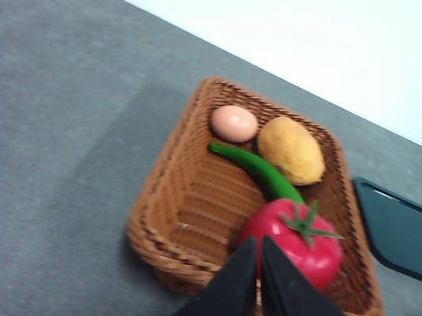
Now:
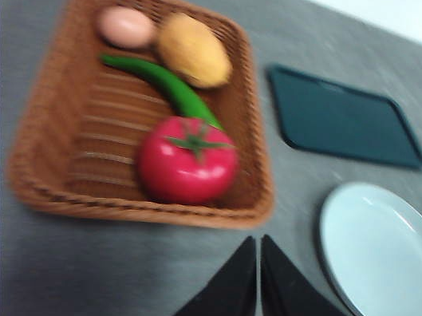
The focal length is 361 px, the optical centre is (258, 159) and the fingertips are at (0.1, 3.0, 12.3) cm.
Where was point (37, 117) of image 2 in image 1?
[161, 178]
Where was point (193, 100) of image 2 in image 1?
[291, 191]
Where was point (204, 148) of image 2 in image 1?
[311, 233]
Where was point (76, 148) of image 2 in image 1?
[179, 219]
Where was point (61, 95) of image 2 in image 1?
[179, 167]
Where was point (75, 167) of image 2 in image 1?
[176, 238]
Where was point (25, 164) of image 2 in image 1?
[149, 216]
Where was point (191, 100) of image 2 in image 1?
[290, 192]
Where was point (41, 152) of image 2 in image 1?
[158, 211]
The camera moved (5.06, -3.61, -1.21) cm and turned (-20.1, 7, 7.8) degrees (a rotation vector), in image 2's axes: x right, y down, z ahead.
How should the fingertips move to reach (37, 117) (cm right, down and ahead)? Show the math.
In image 1: (161, 178)
Lens distortion: small
Corrected for the turn = (161, 178) rotated by (20.1, -7, -7.8) degrees = (101, 64)
Shift in x = 101 - 37 = 64 px
Pixels from centre = 101 - 258 = -157 px
Depth = (focal length * move right - pixels from centre * move ahead) / shift = (361 * 5.06 - (-157) * (-1.21)) / 64 = (1826.66 - 189.97) / 64 = 1636.69 / 64 = 25.6 cm
Right of the camera: about -15.5 cm
Down from the camera: about -2.9 cm
From the fingertips = (right, down, depth) - fingertips = (-15.5, -2.9, 25.6) - (0.1, 3.0, 12.3) = (-15.6, -5.9, 13.3) cm
Would closing now pinch that exact spot? no
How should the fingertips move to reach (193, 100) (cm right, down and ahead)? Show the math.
In image 1: (291, 191)
Lens distortion: small
Corrected for the turn = (291, 191) rotated by (20.1, -7, -7.8) degrees = (242, 60)
Shift in x = 242 - 193 = 49 px
Pixels from centre = 242 - 258 = -16 px
Depth = (focal length * move right - pixels from centre * move ahead) / shift = (361 * 5.06 - (-16) * (-1.21)) / 49 = (1826.66 - 19.36) / 49 = 1807.3 / 49 = 36.9 cm
Right of the camera = (x - centre x) * depth / focal length = (193 - 258) * 36.9 / 361 = -6.6 cm
Down from the camera = (y - centre y) * depth / focal length = (100 - 159) * 36.9 / 361 = -6.0 cm
From the fingertips = (right, down, depth) - fingertips = (-6.6, -6.0, 36.9) - (0.1, 3.0, 12.3) = (-6.7, -9.0, 24.6) cm
Would closing now pinch that exact spot? no
